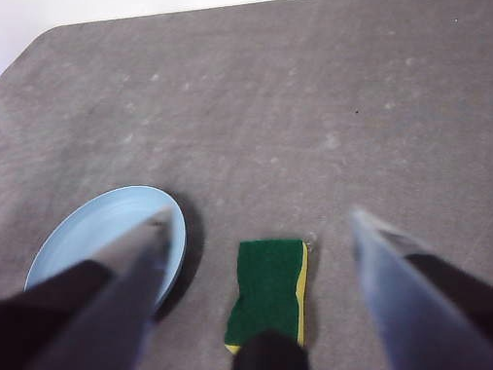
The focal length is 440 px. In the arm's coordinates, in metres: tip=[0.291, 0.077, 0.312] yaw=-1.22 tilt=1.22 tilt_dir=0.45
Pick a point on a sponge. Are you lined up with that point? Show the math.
Sponge: at (267, 289)
Going straight down, the gripper lands: below the image
Gap right in the image: about -0.064 m
Gap up in the image: about 0.122 m
Image right, in the arm's axes = (cos(yaw), sin(yaw)) = (cos(-1.22), sin(-1.22)) = (0.344, -0.939)
Image up, in the arm's axes = (-sin(yaw), cos(yaw)) = (0.939, 0.344)
Move = gap right * image right + gap up * image up = -0.064 * (0.344, -0.939) + 0.122 * (0.939, 0.344) = (0.093, 0.102) m
Target = tip + move = (0.291, 0.077) + (0.093, 0.102) = (0.384, 0.179) m
Distance to move = sqrt(0.093^2 + 0.102^2) = 0.138 m
Lined up (within 0.02 m)? 0.138 >= 0.02, so no
